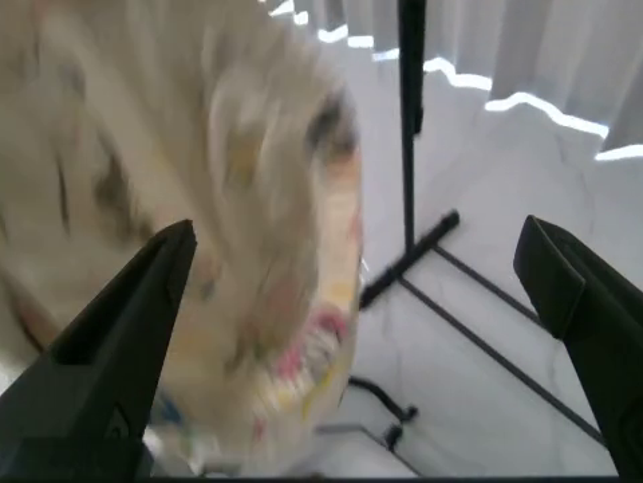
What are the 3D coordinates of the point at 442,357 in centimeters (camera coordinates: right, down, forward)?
(29.5, 28.2, 105.1)

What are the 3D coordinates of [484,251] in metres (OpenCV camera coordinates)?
(0.448, 0.028, 1.191)

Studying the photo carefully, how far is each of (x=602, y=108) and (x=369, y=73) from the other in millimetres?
799

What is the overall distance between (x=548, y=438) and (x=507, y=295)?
340 millimetres

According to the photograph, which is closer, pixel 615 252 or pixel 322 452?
pixel 322 452

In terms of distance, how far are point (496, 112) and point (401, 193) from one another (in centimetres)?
44.6

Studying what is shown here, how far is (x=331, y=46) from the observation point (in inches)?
70.53

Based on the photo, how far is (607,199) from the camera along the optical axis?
119.5 centimetres

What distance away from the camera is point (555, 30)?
3.908 feet

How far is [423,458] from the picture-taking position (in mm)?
947

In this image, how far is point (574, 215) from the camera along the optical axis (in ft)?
3.909

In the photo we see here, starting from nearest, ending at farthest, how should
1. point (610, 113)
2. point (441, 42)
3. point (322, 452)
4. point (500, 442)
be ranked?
point (322, 452)
point (500, 442)
point (610, 113)
point (441, 42)

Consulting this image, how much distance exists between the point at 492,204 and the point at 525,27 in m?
0.521

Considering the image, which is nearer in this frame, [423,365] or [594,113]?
[423,365]

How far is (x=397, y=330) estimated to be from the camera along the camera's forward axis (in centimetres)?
111.4

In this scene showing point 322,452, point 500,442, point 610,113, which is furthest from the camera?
point 610,113

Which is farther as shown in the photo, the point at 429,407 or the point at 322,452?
the point at 429,407

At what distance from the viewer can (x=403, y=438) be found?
97.6cm

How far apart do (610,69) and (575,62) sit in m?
0.096

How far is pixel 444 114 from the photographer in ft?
4.871

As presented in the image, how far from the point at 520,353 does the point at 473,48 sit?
3.265ft

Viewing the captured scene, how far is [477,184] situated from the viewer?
4.305 feet

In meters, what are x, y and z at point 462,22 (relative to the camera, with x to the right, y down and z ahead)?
(0.458, -0.711, 1.391)
